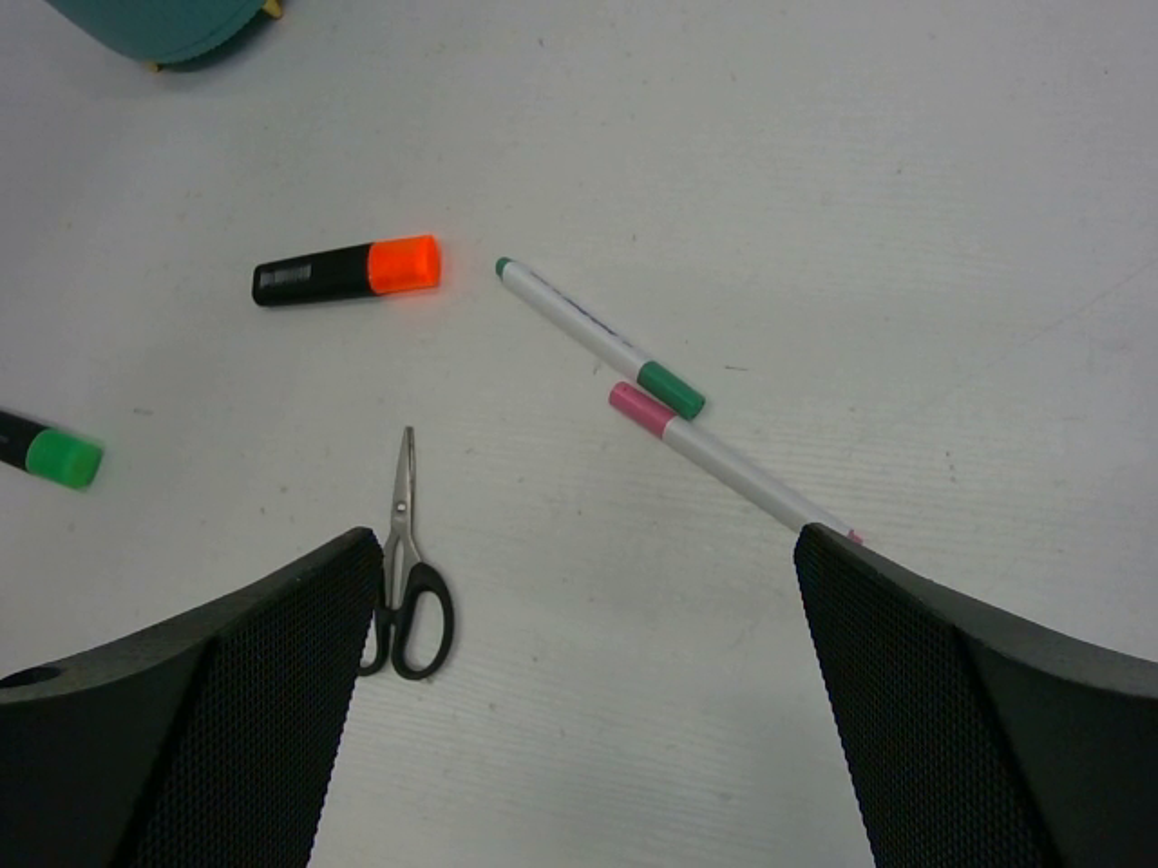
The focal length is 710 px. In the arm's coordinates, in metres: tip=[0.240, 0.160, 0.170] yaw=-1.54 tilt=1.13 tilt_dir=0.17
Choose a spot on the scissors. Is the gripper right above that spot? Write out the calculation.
Scissors: pixel (420, 577)
Going straight down, the gripper lands at: (693, 571)
Error right in the picture ≈ -0.123 m
Error up in the picture ≈ -0.001 m
Picture right, in the arm's axes = (cos(yaw), sin(yaw)) = (cos(-1.54), sin(-1.54)) = (0.031, -1.000)
Picture up, in the arm's axes = (-sin(yaw), cos(yaw)) = (1.000, 0.031)
Move = error right * picture right + error up * picture up = -0.123 * (0.031, -1.000) + (-0.001) * (1.000, 0.031) = (-0.005, 0.123) m
New position = tip + move = (0.240, 0.160) + (-0.005, 0.123) = (0.235, 0.283) m
Distance to move = sqrt((-0.005)^2 + 0.123^2) = 0.123 m
Lined up (within 0.02 m)? 0.123 >= 0.02, so no
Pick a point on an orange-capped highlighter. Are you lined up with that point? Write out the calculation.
Orange-capped highlighter: pixel (404, 263)
Going straight down, the gripper lands at: (693, 571)
Error right in the picture ≈ -0.134 m
Error up in the picture ≈ 0.149 m
Picture right, in the arm's axes = (cos(yaw), sin(yaw)) = (cos(-1.54), sin(-1.54)) = (0.031, -1.000)
Picture up, in the arm's axes = (-sin(yaw), cos(yaw)) = (1.000, 0.031)
Move = error right * picture right + error up * picture up = -0.134 * (0.031, -1.000) + 0.149 * (1.000, 0.031) = (0.145, 0.139) m
New position = tip + move = (0.240, 0.160) + (0.145, 0.139) = (0.385, 0.299) m
Distance to move = sqrt(0.145^2 + 0.139^2) = 0.201 m
Lined up (within 0.02 m)? 0.201 >= 0.02, so no
